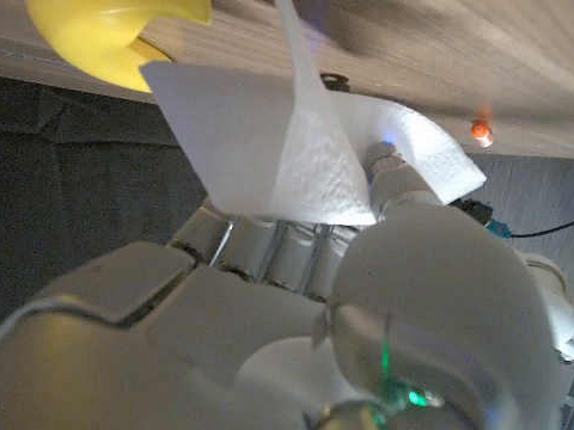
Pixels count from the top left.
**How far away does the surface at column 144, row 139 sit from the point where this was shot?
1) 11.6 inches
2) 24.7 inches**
2

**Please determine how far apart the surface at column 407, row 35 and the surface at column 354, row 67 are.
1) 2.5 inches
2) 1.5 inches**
1

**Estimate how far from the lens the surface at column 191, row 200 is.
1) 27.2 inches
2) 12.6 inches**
1

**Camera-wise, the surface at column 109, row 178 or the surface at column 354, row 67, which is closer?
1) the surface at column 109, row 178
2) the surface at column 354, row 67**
2

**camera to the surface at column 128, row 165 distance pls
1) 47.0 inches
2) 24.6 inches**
2

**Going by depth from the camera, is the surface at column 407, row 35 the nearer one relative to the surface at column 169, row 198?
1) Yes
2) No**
1

